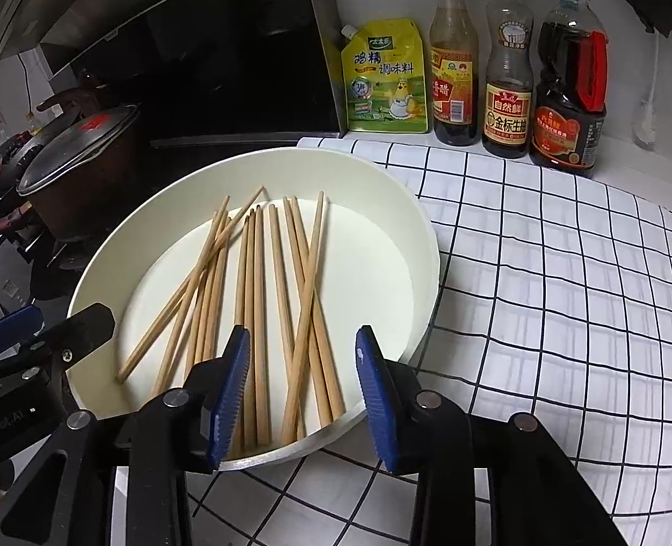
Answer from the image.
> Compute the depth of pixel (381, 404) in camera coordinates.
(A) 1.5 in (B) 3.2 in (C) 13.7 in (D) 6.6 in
B
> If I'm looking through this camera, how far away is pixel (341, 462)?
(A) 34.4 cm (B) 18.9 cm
B
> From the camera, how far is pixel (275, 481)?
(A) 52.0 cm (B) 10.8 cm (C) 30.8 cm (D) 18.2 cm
D
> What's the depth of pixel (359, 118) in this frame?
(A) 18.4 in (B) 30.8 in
A
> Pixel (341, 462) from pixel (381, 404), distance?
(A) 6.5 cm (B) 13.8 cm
B
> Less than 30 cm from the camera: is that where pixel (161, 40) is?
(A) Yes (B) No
B
